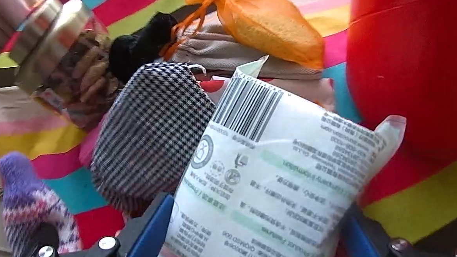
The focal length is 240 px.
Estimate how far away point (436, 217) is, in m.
0.134
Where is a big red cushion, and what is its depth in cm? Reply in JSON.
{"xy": [446, 42], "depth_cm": 7.6}
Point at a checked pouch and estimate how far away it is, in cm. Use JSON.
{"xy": [149, 136], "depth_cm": 15.4}
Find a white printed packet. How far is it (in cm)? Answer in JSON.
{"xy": [282, 167], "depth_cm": 8.6}
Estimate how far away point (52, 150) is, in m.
0.273
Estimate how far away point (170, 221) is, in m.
0.097
